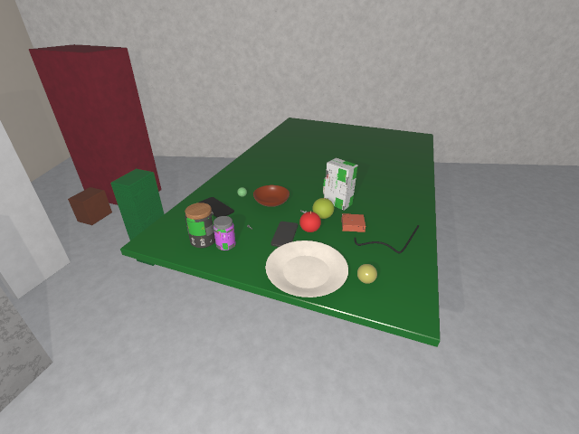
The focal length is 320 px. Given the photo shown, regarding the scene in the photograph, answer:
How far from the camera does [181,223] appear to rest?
3.867 feet

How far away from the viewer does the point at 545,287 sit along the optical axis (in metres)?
2.158

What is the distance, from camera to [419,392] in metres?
1.561

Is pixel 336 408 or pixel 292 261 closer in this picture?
pixel 292 261

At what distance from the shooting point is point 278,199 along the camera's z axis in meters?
1.327

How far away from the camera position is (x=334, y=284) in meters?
0.907

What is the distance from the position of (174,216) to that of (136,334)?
39.65 inches

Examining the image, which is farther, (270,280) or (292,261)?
(292,261)

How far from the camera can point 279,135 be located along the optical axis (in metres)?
2.004

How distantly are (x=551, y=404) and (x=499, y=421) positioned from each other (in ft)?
0.987

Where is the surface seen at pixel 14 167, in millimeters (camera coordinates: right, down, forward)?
(-1614, -290, 1862)

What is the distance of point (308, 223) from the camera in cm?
109.9

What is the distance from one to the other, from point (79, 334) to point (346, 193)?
1724mm

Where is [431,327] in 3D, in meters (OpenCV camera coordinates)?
(0.360, 0.282, 0.805)

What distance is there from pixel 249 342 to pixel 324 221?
97.5cm

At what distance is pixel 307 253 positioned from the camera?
3.388ft

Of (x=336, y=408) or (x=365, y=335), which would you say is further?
(x=365, y=335)
